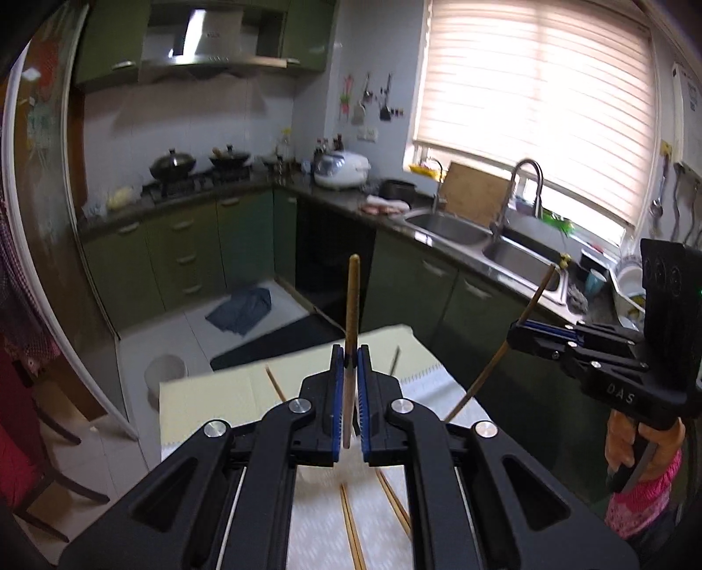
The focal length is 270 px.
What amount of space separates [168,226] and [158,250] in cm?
15.2

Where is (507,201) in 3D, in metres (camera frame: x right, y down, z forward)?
(0.731, -0.400, 1.041)

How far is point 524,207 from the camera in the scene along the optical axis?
3.631ft

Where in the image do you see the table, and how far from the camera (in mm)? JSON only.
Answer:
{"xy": [211, 395], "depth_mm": 452}

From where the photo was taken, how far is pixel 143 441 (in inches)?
33.43

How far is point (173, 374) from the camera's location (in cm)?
110.2

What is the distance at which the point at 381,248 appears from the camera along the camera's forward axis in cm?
116.2

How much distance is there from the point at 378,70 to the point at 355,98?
28.0 cm

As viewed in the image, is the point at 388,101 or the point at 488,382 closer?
the point at 488,382

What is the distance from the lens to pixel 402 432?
0.233ft

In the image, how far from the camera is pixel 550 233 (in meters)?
1.044

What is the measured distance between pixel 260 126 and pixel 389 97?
1080mm

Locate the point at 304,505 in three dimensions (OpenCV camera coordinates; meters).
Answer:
(-0.068, 0.331, 0.307)

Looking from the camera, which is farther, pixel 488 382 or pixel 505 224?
pixel 505 224

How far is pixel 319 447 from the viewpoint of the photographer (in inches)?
2.61

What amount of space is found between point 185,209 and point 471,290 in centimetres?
150.4

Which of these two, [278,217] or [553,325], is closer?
[553,325]

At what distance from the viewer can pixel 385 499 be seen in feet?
1.069
